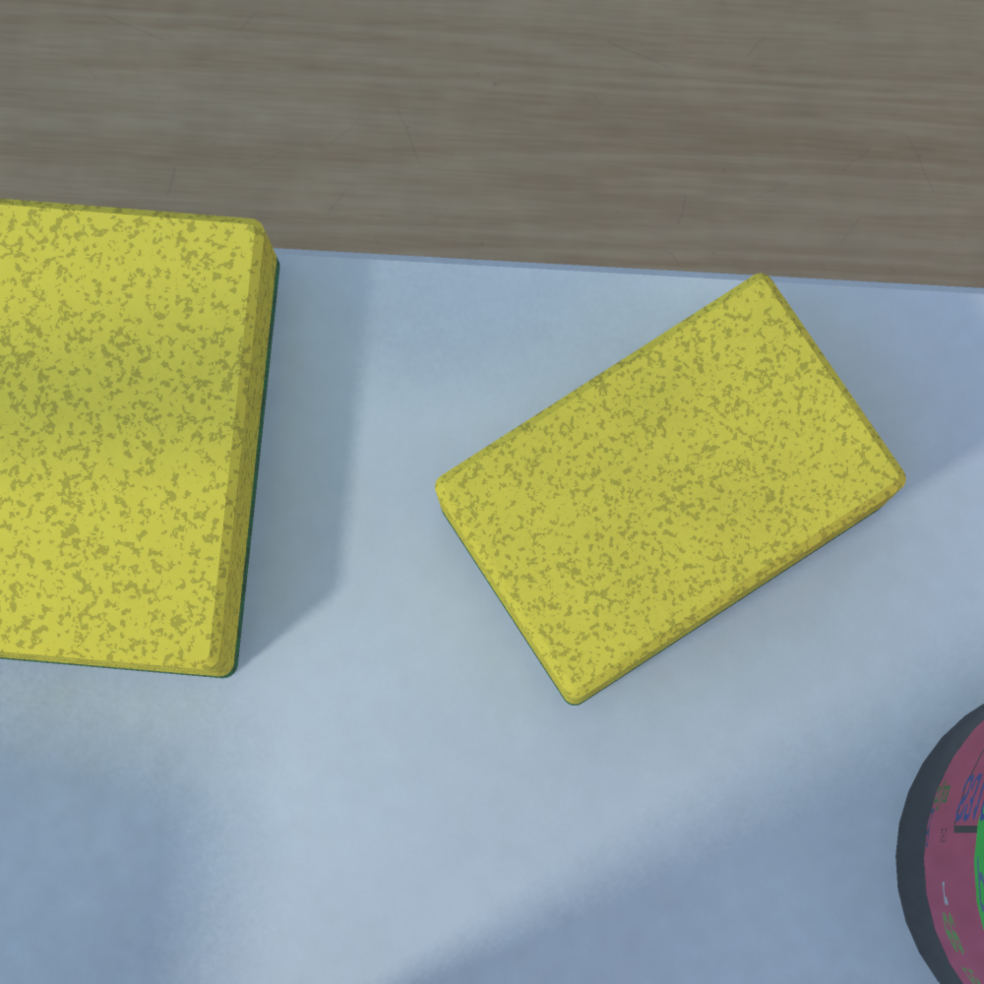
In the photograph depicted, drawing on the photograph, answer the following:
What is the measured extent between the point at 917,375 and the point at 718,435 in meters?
0.066

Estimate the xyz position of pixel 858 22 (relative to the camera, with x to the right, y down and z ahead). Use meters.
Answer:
(0.206, -0.265, 1.243)

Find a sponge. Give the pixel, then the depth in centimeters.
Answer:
(668,488), 49.8 centimeters

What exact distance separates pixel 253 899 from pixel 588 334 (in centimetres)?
15.8

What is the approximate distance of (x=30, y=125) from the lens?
124.5 centimetres

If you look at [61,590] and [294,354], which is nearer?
[61,590]

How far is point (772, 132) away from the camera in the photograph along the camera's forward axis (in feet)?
4.051

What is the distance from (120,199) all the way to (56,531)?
76.4 centimetres

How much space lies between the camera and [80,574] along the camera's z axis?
500mm

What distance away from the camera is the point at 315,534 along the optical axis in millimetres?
534

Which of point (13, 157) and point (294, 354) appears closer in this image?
point (294, 354)

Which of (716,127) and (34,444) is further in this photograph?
(716,127)

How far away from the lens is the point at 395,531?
534 millimetres

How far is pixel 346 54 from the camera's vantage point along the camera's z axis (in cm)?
124.7

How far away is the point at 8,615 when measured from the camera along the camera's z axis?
499 millimetres

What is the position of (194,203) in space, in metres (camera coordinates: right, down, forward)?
(-0.167, -0.162, 1.236)

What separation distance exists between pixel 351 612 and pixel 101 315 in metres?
0.092

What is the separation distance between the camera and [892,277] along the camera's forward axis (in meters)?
1.221
